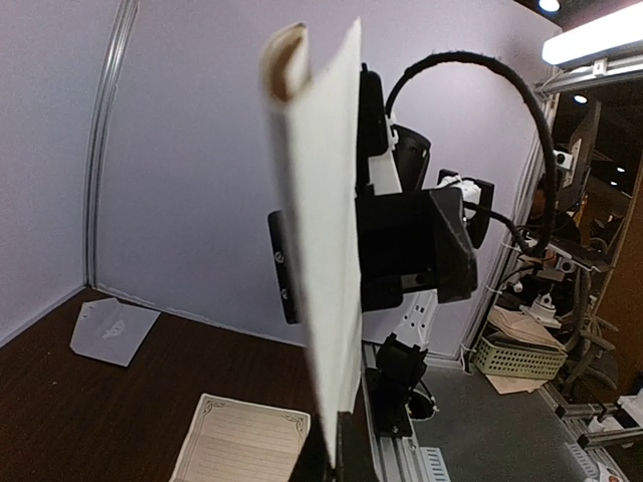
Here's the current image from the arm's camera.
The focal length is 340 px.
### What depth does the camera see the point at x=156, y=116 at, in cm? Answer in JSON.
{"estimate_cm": 66.4}

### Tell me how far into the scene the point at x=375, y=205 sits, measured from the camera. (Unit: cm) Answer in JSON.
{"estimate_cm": 18.9}

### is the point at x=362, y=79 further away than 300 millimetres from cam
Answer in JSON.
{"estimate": false}

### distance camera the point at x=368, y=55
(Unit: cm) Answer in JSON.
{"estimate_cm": 63.1}

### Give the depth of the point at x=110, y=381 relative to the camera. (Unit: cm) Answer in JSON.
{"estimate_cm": 46.7}

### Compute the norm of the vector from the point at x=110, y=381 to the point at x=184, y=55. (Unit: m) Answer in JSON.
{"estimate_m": 0.684}

